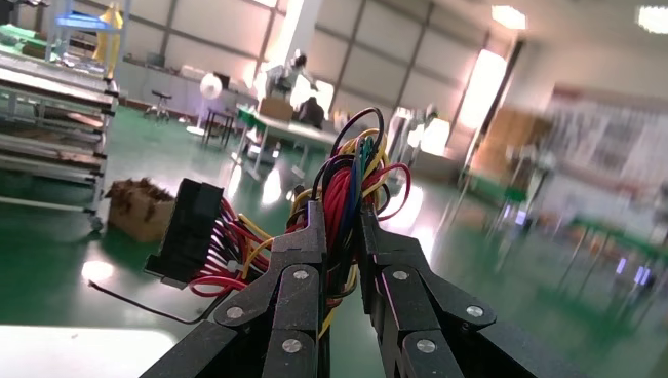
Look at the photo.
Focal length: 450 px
point [597, 133] / point [664, 123] distance (m): 0.85
measured depth of point [597, 133] (m): 7.27
point [584, 221] depth from viewpoint (m): 7.11
closer to camera (point [623, 198] vs point [435, 71]): point [623, 198]
